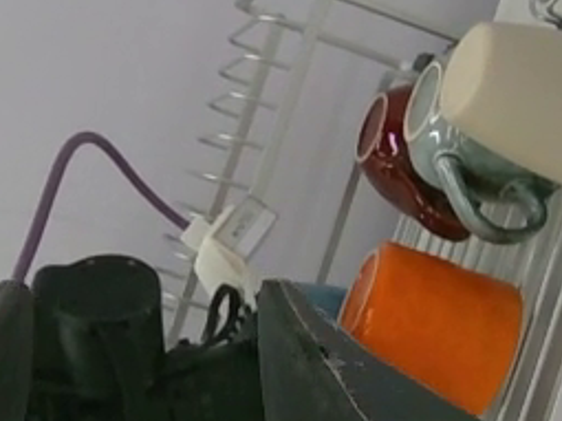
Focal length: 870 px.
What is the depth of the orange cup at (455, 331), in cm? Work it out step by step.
True size ≈ 9.5 cm
Edge pixels: (356, 282), (512, 360)
Apparent size = √((512 - 356)² + (360 - 282)²) = 174 px
Depth = focal length · true size / apparent size = 870 · 9.5 / 174 = 47.5 cm
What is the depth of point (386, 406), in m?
0.090
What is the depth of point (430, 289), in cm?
48.6
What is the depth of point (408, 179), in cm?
59.3
